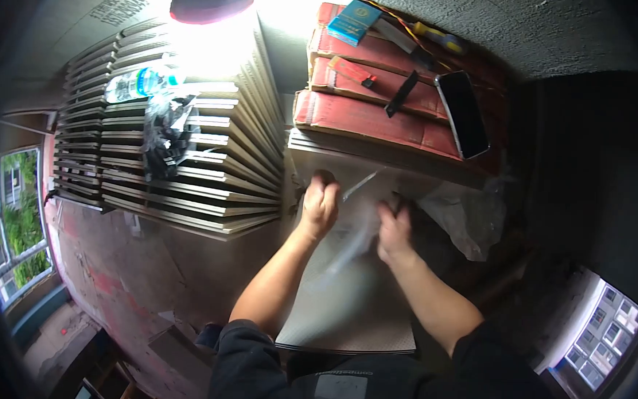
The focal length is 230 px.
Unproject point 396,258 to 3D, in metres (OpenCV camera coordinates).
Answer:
(0.143, 0.109, 0.393)

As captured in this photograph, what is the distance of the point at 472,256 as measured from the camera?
50.9 centimetres

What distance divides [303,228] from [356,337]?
358 millimetres

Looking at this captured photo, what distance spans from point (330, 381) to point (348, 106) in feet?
1.35

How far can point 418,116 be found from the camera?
1.103ft

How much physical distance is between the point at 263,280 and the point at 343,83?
1.144 feet

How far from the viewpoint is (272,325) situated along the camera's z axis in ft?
1.08

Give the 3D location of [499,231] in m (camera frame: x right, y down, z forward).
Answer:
(0.557, 0.096, 0.527)

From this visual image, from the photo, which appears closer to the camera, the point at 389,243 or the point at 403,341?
the point at 389,243

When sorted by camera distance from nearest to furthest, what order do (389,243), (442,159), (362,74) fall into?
1. (362,74)
2. (442,159)
3. (389,243)

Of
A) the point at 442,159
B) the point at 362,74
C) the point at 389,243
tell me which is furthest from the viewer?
the point at 389,243

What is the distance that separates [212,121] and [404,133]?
33.1 centimetres

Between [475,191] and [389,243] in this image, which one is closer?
[389,243]

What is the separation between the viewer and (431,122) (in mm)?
338

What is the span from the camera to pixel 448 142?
0.34m

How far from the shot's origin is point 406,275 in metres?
0.38

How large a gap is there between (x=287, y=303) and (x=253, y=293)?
0.204 feet

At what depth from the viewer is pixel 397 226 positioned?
38.7cm

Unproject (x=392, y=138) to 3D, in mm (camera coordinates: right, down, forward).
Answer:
(116, -98, 337)

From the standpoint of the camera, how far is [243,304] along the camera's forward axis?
333 millimetres

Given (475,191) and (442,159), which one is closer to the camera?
(442,159)

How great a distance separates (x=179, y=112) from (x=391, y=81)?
0.37 metres

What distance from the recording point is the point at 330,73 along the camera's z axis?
1.064ft
